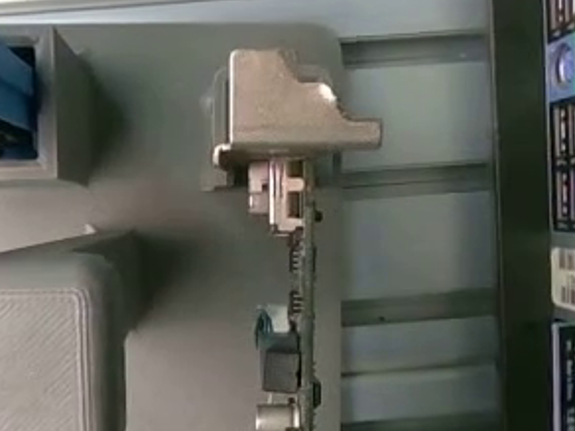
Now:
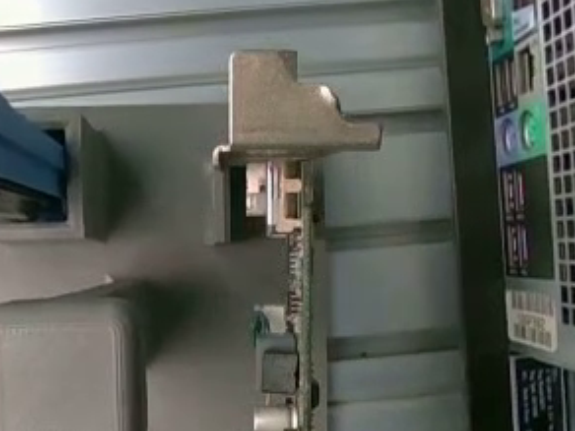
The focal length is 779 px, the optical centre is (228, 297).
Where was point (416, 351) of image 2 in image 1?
[443, 316]
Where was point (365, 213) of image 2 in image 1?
[389, 155]
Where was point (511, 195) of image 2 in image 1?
[563, 136]
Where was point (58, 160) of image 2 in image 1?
[25, 84]
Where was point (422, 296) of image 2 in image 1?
[451, 253]
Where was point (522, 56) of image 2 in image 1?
out of view
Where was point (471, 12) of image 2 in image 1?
out of view
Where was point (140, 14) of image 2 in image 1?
out of view
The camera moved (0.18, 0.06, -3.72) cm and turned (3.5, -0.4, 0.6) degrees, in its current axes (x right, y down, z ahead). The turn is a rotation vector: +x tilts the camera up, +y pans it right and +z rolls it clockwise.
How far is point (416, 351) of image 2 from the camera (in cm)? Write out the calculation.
Match in image 1: (443, 316)
Lens distortion: small
Corrected for the turn = (443, 316) rotated by (-3.5, 0.4, -0.6) degrees = (450, 362)
Parallax in x = 450 - 416 = 34 px
Pixels from centre = 450 - 228 = 222 px
Depth = (focal length × move right - pixels from centre × move ahead) / parallax = (779 × 0.18 - 222 × (-3.72)) / 34 = (140.22 - (-825.84)) / 34 = 966.06 / 34 = 28.4 cm
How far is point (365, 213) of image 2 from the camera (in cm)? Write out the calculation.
Match in image 1: (389, 155)
Lens distortion: small
Corrected for the turn = (389, 155) rotated by (-3.5, 0.4, -0.6) degrees = (392, 202)
Parallax in x = 392 - 365 = 27 px
Pixels from centre = 392 - 228 = 164 px
Depth = (focal length × move right - pixels from centre × move ahead) / parallax = (779 × 0.18 - 164 × (-3.72)) / 27 = (140.22 - (-610.08)) / 27 = 750.3 / 27 = 27.8 cm
